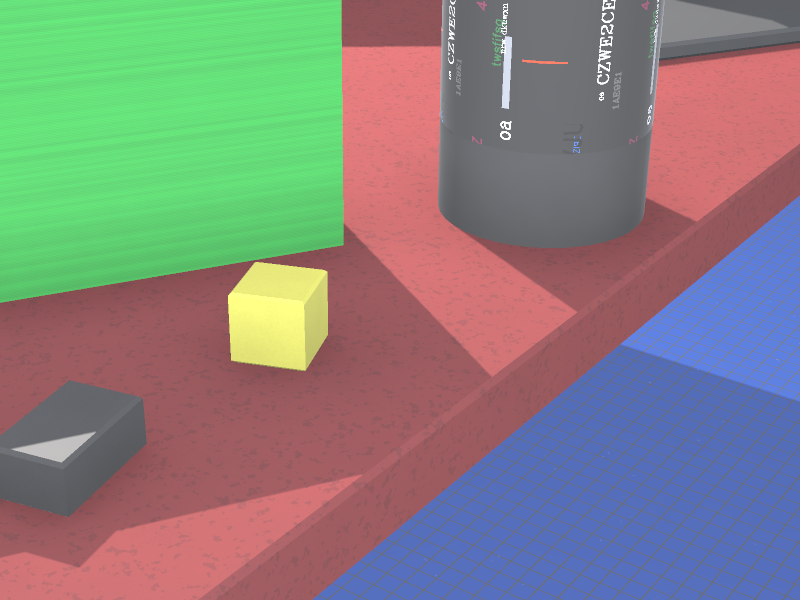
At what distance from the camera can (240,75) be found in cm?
52.0

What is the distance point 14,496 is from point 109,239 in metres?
0.145

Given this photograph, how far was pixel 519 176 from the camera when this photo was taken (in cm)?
55.5

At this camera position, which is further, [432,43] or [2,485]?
[432,43]

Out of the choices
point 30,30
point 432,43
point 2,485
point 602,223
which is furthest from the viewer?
point 432,43

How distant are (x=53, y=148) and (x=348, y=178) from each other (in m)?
0.163

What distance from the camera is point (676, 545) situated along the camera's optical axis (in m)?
1.435

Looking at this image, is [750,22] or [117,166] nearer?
[117,166]

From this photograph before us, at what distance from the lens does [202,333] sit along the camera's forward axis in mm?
500

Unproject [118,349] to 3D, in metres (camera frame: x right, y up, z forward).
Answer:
(-0.097, -0.017, 0.489)

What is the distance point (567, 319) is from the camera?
0.512 m

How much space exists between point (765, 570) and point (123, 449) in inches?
43.20

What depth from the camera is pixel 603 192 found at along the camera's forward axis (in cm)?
56.2

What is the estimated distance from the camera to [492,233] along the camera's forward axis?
0.571m

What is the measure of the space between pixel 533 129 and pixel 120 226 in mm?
161

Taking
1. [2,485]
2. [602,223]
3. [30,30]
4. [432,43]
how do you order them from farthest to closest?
[432,43], [602,223], [30,30], [2,485]

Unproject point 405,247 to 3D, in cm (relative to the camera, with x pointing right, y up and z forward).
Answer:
(0.2, 2.1, 56.6)

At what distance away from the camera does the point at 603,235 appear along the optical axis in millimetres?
571

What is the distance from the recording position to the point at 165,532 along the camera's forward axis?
39.6 cm

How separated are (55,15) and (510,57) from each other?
6.62 inches

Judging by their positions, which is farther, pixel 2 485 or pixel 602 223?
pixel 602 223

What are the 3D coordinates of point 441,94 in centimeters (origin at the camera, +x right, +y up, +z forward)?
(1.7, 8.4, 57.9)

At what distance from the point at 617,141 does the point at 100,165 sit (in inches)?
7.82
